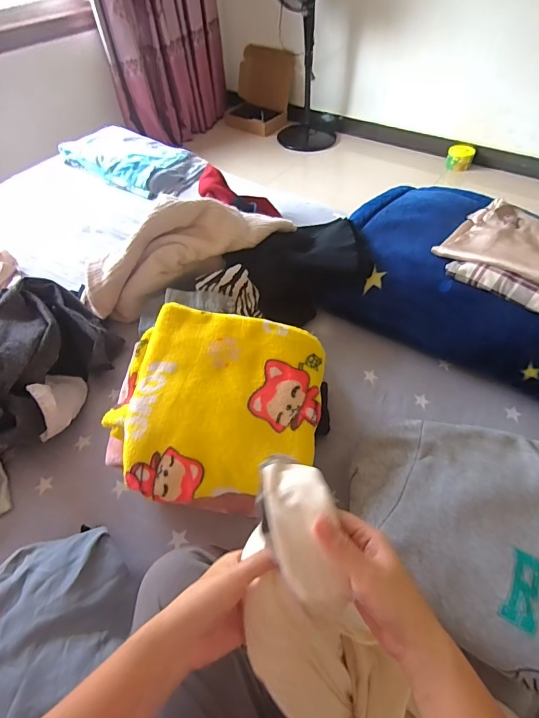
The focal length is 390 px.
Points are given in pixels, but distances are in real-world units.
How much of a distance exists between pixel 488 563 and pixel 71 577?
0.542 meters

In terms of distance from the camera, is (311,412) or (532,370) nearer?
(311,412)

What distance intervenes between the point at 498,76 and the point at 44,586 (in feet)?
9.120

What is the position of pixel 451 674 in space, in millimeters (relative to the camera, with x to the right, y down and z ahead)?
(129, 224, 279)

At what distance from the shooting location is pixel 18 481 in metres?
0.685

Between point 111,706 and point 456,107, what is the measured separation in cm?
285.2

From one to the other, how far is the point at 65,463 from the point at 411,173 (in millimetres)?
2581

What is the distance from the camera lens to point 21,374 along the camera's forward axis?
0.670 meters

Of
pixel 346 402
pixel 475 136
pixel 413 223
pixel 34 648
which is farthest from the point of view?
pixel 475 136

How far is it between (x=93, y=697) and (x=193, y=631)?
7.8cm

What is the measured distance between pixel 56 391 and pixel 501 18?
2592 mm

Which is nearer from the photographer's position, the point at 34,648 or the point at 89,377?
the point at 34,648

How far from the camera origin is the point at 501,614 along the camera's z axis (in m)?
0.460

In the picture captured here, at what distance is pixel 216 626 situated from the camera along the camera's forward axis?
331 millimetres

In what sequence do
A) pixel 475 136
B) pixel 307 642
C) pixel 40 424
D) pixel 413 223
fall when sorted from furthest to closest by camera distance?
1. pixel 475 136
2. pixel 413 223
3. pixel 40 424
4. pixel 307 642

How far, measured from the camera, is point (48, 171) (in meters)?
1.401

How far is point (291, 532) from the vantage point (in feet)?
1.088

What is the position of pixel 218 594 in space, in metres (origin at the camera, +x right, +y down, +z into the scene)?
(-0.043, 0.196, 0.328)

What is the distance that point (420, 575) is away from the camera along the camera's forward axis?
48.7 cm

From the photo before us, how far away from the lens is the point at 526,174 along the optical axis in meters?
2.214

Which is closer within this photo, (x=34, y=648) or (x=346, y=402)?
(x=34, y=648)

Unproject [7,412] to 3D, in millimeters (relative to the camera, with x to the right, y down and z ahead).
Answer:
(-433, 88, 648)

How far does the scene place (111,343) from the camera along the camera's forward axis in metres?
0.844
